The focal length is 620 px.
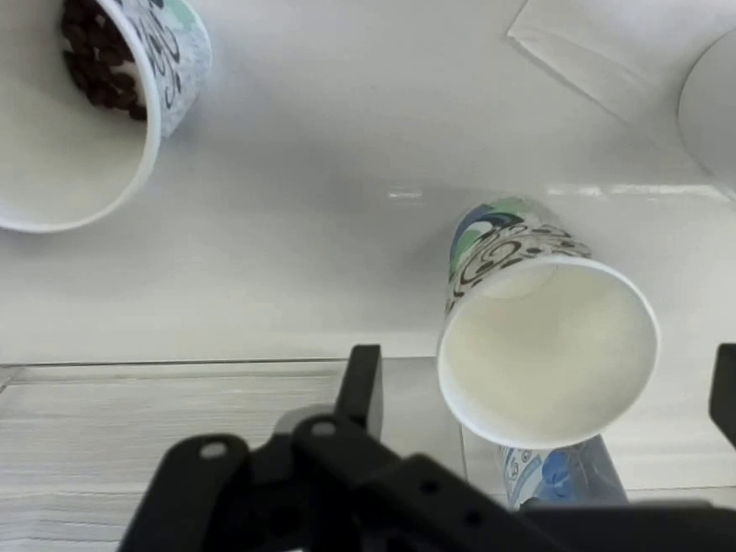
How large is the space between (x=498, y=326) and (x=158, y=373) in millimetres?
197

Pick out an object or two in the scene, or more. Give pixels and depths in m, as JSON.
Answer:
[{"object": "white paper cup", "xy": [2, 131], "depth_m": 0.243}]

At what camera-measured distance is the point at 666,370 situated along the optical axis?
360mm

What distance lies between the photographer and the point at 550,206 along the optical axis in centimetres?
31.7

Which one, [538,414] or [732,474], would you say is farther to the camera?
[732,474]

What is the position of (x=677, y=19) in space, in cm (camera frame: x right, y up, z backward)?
(14.2, 11.8, -27.3)

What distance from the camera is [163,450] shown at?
0.318 m

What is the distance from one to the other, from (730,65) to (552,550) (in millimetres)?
255

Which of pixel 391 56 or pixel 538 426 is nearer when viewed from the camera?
pixel 538 426

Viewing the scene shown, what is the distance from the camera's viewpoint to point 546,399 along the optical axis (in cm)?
26.3

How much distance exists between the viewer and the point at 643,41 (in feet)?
0.913

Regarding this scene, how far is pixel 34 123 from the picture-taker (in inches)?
10.16

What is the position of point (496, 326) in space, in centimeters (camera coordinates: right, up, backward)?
(6.7, -2.6, -31.5)

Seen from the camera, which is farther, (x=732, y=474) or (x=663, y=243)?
(x=732, y=474)

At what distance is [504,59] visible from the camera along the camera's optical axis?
0.286 meters

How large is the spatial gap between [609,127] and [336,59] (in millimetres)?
136

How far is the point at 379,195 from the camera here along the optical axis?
0.320m

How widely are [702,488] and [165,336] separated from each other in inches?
14.27
